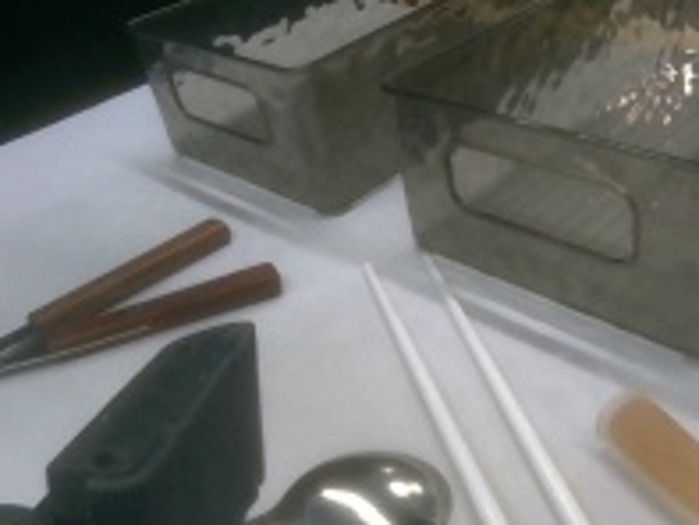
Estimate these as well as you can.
farther item, the spot at (335, 175) vs the spot at (590, 505)	the spot at (335, 175)
distance from camera to the translucent amber handle located at (697, 487)	200 millimeters
the spot at (452, 480) depth estimate	236 millimeters
the spot at (413, 480) depth (from camera)	234 millimeters
the spot at (47, 395) vs the spot at (541, 377) nearer	the spot at (541, 377)
the spot at (388, 402) camera depth	271 millimeters
